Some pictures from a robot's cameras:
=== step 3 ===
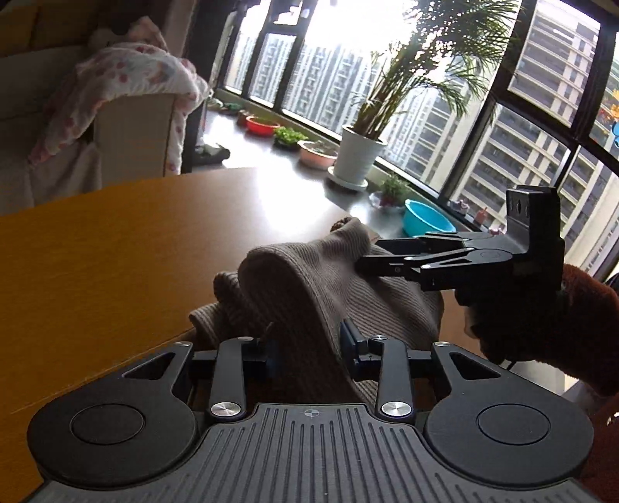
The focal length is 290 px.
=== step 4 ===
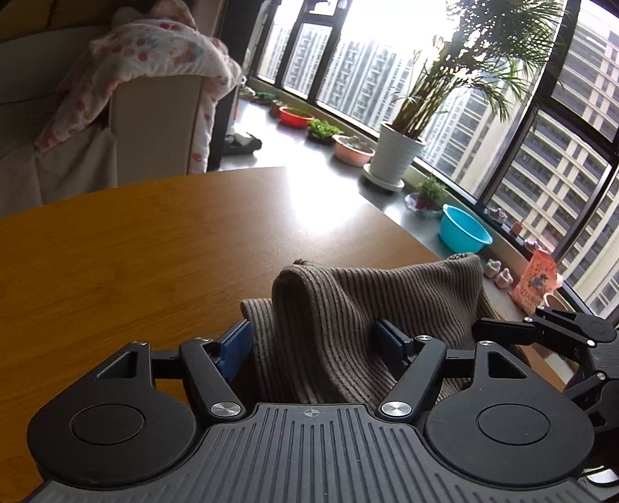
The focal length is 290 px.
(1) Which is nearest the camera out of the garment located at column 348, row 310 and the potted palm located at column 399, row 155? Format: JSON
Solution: {"estimate": "garment"}
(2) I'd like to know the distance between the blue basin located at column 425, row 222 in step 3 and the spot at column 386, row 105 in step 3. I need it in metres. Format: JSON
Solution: {"estimate_m": 0.85}
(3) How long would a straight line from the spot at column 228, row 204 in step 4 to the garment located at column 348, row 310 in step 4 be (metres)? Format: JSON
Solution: {"estimate_m": 0.22}
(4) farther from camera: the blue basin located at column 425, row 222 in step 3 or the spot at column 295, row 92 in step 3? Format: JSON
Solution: {"estimate": "spot at column 295, row 92 in step 3"}
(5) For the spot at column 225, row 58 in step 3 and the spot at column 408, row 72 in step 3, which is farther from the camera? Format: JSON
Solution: {"estimate": "spot at column 225, row 58 in step 3"}
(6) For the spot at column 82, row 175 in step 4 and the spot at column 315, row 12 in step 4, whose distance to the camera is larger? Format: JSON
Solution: {"estimate": "spot at column 315, row 12 in step 4"}
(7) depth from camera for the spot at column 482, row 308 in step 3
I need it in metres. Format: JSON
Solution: {"estimate_m": 0.22}
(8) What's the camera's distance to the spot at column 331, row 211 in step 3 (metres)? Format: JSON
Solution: {"estimate_m": 0.47}
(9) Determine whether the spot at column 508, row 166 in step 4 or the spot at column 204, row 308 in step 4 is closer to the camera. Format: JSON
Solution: {"estimate": "spot at column 204, row 308 in step 4"}
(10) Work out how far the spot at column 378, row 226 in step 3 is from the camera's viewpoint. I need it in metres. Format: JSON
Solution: {"estimate_m": 1.80}
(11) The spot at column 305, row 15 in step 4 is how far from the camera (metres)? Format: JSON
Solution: {"estimate_m": 2.42}
